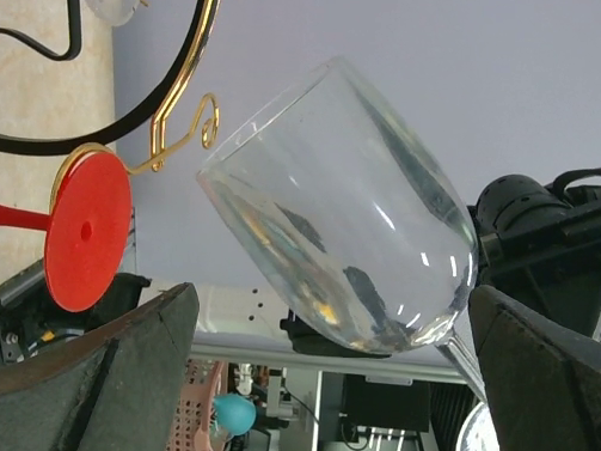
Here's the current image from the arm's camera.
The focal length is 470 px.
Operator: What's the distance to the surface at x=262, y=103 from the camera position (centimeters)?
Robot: 85.7 cm
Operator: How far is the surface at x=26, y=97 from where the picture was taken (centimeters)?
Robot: 57.8 cm
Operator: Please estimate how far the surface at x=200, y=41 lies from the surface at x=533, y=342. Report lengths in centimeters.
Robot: 25.4 cm
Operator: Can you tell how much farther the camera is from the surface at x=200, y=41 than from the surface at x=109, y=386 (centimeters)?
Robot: 18.7 cm
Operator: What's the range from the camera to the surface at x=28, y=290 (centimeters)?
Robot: 60.4 cm
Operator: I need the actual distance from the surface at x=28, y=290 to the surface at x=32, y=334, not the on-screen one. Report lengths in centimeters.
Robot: 6.0 cm
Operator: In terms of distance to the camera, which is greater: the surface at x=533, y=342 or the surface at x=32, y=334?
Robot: the surface at x=32, y=334
